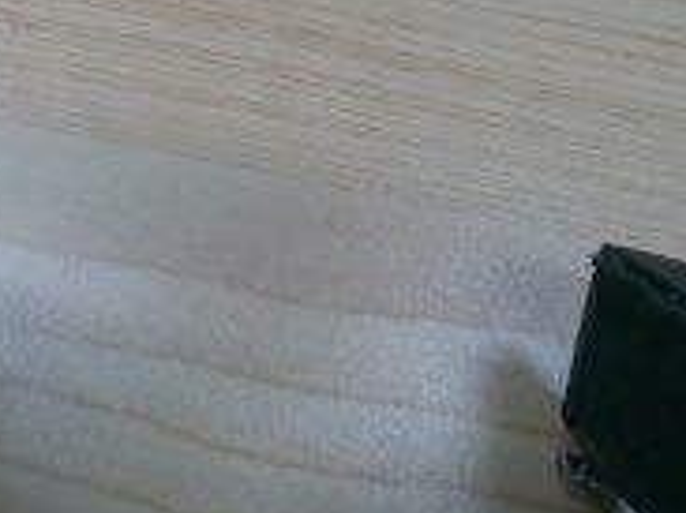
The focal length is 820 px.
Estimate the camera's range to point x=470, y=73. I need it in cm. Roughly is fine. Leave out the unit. 13
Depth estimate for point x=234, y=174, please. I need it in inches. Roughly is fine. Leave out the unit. 5
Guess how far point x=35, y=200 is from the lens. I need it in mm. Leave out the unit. 109
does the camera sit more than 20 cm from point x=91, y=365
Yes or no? no
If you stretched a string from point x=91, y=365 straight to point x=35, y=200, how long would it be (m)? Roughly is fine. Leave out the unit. 0.03
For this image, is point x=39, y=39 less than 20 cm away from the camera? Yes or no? yes
